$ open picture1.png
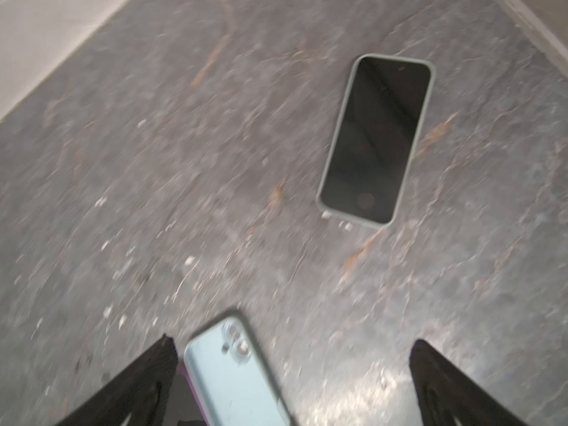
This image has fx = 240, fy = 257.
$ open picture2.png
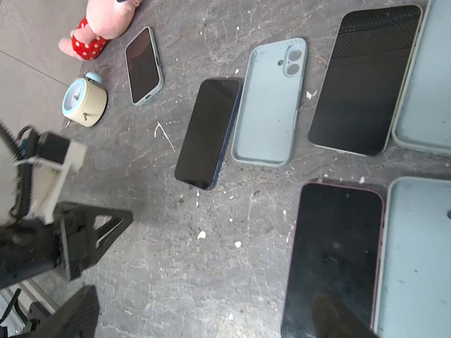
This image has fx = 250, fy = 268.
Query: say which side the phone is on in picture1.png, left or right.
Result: right
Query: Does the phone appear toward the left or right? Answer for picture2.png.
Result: left
